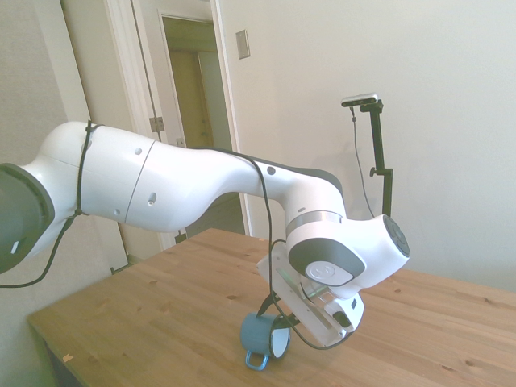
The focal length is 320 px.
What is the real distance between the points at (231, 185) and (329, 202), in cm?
14.4
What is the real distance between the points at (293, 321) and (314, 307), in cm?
6.8
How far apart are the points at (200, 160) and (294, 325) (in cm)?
38.8
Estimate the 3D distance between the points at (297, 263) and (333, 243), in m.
0.057
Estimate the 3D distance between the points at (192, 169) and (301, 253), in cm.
18.0
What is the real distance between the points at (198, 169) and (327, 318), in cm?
35.4
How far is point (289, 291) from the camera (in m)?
0.580
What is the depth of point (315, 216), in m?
0.443
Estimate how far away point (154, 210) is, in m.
0.352
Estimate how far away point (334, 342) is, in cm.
55.7
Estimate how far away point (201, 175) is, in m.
0.379
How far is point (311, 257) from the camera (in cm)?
42.1
